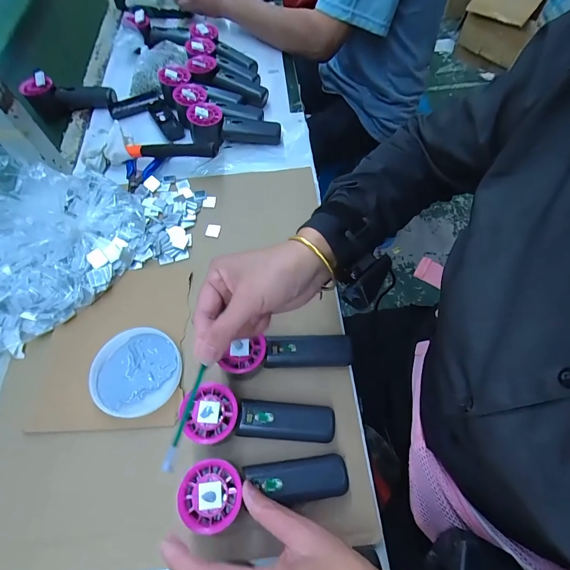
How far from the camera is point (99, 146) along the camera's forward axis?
549 millimetres

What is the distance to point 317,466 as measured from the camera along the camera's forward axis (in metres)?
0.320

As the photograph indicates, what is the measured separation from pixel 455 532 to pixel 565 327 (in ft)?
0.591

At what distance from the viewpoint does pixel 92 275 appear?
43.0cm

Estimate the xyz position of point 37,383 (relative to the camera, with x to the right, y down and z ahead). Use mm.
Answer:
(-296, 118, 390)

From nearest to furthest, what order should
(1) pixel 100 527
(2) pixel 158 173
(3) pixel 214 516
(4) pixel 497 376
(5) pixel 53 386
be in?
(4) pixel 497 376 → (3) pixel 214 516 → (1) pixel 100 527 → (5) pixel 53 386 → (2) pixel 158 173

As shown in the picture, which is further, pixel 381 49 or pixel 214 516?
pixel 381 49

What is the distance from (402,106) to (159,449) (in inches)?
35.84

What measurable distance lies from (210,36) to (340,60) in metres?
0.322

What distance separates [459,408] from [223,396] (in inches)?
8.58

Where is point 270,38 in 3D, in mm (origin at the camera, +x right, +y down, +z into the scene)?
(-33, -563, 743)

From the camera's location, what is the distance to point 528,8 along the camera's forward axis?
1.747 metres

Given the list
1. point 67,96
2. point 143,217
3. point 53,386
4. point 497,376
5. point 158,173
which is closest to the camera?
point 497,376

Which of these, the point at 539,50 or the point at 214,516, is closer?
the point at 539,50

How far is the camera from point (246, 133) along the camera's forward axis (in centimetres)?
56.9

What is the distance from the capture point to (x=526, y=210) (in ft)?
0.722

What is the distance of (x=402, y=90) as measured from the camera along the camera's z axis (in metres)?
0.826

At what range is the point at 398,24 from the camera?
701 millimetres

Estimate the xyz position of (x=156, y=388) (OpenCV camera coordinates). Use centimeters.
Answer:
(-15.0, 12.1, 38.1)

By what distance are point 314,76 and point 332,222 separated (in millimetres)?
751

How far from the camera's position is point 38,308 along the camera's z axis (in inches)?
16.54

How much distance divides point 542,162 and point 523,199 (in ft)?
0.081

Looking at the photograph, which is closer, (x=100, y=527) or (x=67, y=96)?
(x=100, y=527)
